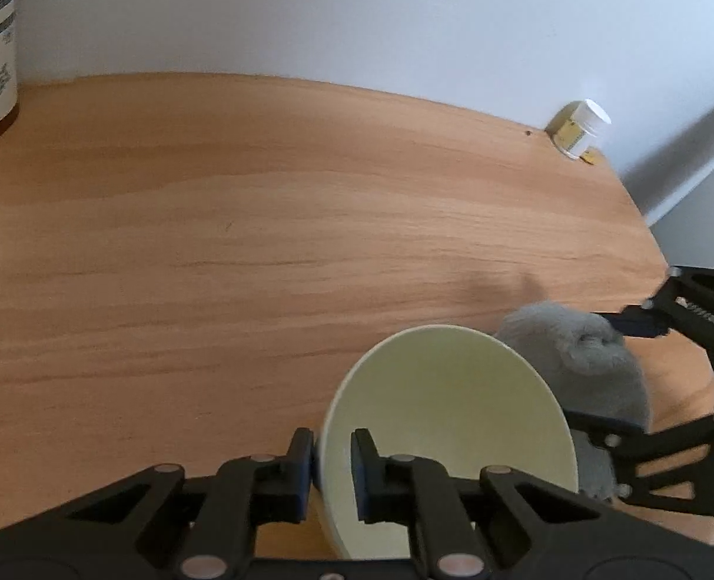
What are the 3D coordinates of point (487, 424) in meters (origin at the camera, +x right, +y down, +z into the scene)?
(0.053, 0.054, 0.167)

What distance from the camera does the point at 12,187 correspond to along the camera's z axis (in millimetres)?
206

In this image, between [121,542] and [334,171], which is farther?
[334,171]

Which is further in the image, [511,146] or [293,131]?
[511,146]

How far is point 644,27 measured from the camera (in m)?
0.343

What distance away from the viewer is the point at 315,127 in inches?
12.72

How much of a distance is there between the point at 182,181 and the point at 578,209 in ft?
1.252

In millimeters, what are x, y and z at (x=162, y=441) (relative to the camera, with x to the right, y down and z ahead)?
(-88, 68, 177)

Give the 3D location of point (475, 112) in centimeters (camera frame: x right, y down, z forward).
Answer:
(12.9, -19.3, 43.6)

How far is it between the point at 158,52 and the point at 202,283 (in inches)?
8.28

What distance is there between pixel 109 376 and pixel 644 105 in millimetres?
651

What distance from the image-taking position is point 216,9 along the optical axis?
270 mm

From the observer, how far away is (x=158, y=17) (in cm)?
25.9

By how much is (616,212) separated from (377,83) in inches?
12.65

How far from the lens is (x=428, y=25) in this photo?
0.331 m

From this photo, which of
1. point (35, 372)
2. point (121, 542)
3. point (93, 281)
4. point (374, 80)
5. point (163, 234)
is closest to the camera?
point (121, 542)

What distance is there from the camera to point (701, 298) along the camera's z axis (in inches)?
7.30

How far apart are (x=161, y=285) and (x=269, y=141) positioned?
139mm

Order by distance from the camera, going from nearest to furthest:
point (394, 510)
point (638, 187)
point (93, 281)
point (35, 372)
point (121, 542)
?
point (121, 542) < point (394, 510) < point (35, 372) < point (93, 281) < point (638, 187)

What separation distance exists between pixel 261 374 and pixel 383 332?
0.250 feet

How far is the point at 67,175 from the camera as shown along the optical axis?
0.226m

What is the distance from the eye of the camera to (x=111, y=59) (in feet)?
0.895

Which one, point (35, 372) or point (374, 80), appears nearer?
point (35, 372)
